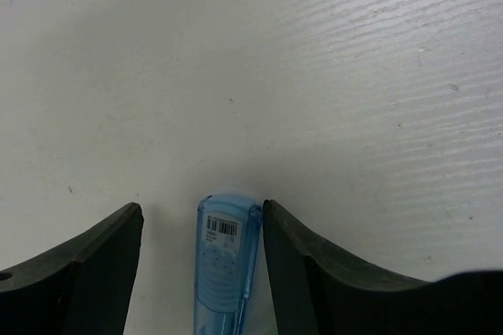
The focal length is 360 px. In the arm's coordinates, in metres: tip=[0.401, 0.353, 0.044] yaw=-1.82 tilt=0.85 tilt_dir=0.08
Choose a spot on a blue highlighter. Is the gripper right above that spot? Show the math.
Blue highlighter: at (227, 218)
Spot straight below the gripper: (202, 209)
Error right in the picture ≈ 0.014 m
Error up in the picture ≈ -0.001 m
Picture right, in the arm's axes = (cos(yaw), sin(yaw)) = (cos(-1.82), sin(-1.82)) = (-0.247, -0.969)
Picture up, in the arm's axes = (-sin(yaw), cos(yaw)) = (0.969, -0.247)
Move = error right × picture right + error up × picture up = 0.014 × (-0.247, -0.969) + (-0.001) × (0.969, -0.247) = (-0.004, -0.013) m
New position = tip + move = (0.401, 0.353) + (-0.004, -0.013) = (0.397, 0.340) m
Distance to move = √((-0.004)² + (-0.013)²) = 0.014 m
Lined up (within 0.02 m)? 0.014 < 0.02, so yes
